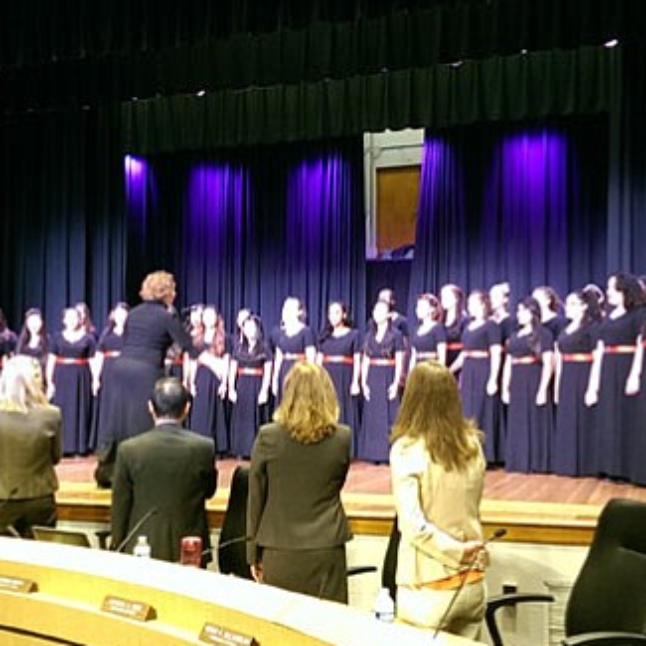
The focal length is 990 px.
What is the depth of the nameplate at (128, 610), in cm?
206.8
